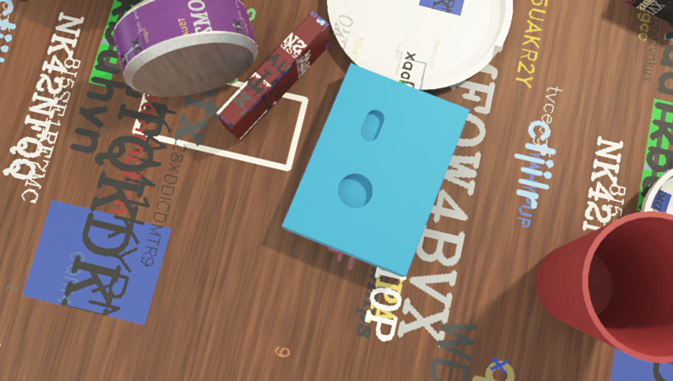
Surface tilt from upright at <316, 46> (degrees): 0
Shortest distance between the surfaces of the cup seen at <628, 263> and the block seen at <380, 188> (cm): 8.1
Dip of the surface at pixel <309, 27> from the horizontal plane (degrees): 0
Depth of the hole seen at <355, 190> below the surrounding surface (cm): 0.7
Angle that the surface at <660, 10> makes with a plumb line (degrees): 0
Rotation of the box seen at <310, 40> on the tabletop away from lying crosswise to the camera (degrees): 49
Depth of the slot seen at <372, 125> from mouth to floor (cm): 0.5
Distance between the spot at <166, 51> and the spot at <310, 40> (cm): 9.4
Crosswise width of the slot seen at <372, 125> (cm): 1.2
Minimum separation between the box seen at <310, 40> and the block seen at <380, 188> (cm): 2.5
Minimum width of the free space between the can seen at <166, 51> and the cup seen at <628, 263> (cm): 22.6
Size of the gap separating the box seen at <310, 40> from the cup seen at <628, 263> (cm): 20.4
